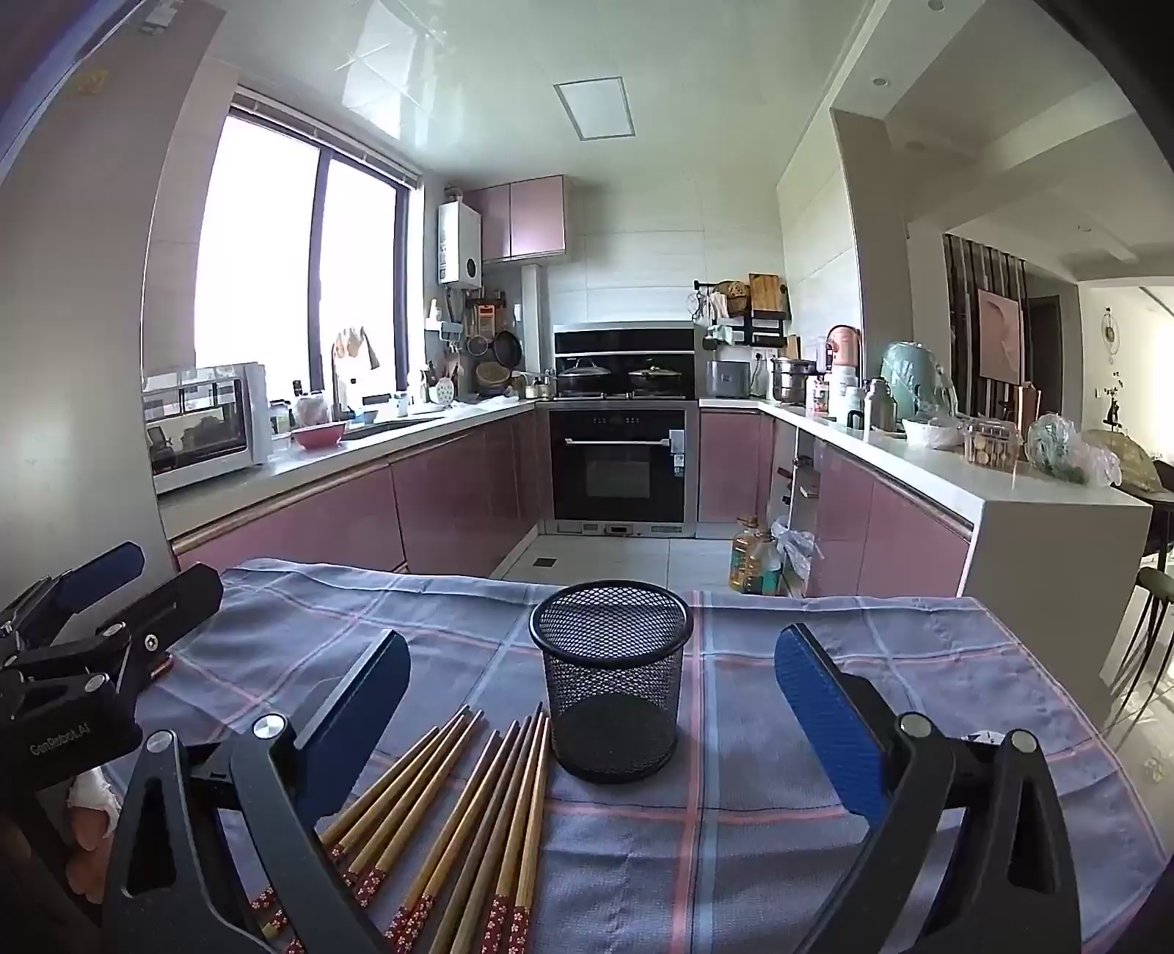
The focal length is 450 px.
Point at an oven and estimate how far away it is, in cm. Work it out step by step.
Pixel: (621, 459)
Edges: (552, 465), (696, 468)
Span in pixels = sqrt((696 - 552)^2 + (468 - 465)^2) = 144 px
Real span ≈ 81.4 cm
Distance from the camera = focal length * real span / span in pixels = 450 * 81.4 / 144 = 254.4 cm
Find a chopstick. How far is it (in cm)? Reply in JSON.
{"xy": [527, 875], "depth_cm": 16.5}
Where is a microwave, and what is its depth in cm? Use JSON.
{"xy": [213, 398], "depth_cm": 71.0}
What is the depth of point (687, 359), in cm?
264.0
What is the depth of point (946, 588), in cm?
53.7
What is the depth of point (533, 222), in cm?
242.8
